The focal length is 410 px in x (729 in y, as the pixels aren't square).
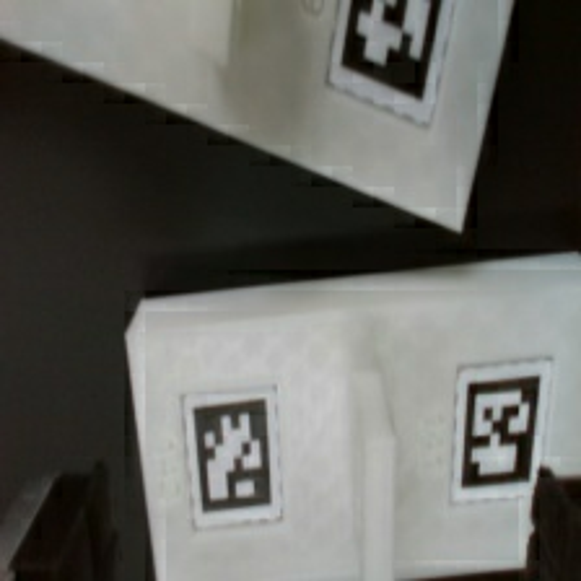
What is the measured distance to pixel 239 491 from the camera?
117mm

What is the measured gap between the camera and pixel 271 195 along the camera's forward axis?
0.11m

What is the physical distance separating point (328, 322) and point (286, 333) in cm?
1.1

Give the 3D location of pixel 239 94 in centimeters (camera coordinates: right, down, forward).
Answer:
(-1.3, -2.5, 9.5)

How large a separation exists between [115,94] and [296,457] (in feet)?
0.24

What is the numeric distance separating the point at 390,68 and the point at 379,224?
2.8 centimetres

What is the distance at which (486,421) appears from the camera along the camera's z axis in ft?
0.37

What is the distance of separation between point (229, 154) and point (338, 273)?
0.04 meters

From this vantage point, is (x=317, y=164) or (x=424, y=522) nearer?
(x=317, y=164)

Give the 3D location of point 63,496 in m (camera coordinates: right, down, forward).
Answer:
(-0.040, 0.021, 0.071)

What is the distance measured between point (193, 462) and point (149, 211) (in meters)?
0.04

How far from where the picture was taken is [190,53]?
9.3 cm

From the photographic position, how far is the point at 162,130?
0.11 m

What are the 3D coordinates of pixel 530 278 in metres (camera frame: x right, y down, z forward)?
(0.063, -0.001, 0.109)

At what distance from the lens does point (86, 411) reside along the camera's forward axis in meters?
0.12

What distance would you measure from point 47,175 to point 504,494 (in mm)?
137

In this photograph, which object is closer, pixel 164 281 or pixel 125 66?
pixel 125 66

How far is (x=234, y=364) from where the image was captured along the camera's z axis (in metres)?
0.11

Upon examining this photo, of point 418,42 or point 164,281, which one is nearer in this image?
point 418,42

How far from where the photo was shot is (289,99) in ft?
0.31

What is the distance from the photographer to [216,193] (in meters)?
0.11
